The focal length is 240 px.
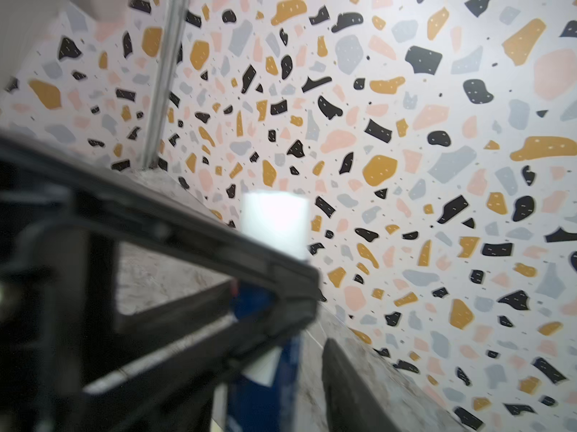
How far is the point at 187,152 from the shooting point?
68.7 cm

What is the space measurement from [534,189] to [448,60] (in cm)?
24.4

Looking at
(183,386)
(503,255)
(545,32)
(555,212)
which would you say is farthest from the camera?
(503,255)

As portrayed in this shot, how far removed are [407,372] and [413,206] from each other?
38.2 cm

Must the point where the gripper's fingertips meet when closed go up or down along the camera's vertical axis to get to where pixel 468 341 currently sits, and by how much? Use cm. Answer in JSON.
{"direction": "down", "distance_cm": 19.3}

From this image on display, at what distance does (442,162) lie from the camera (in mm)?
469

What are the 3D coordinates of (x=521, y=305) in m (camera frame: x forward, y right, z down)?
(0.479, 0.422, 0.152)

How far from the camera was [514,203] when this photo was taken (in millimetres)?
445

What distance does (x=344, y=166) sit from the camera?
53.6cm

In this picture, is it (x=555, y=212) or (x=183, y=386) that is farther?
(x=555, y=212)

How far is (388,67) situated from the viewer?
1.508 ft

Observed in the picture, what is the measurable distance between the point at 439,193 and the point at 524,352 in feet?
1.065

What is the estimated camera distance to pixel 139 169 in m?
0.723

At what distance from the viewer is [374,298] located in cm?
59.1

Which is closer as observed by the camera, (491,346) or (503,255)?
(503,255)

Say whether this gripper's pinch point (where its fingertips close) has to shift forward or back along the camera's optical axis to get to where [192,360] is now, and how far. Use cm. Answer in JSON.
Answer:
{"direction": "back", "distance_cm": 3.9}

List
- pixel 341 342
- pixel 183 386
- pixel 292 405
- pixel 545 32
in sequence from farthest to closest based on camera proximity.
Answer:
pixel 341 342
pixel 545 32
pixel 292 405
pixel 183 386

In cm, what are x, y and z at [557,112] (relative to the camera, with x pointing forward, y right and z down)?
(39.8, 40.2, -14.6)

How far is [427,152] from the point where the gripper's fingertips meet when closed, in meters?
0.490

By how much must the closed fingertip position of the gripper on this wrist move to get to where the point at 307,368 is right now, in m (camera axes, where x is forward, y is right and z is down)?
(0.376, 0.044, 0.223)

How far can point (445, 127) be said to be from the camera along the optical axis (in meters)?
0.453

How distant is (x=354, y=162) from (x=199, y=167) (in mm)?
427

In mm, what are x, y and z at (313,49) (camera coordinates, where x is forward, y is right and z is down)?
(494, 48, -317)

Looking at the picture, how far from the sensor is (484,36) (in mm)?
405

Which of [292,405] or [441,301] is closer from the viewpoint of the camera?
[292,405]

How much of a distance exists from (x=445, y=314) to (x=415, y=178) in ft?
0.907

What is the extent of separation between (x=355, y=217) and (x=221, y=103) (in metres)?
0.423
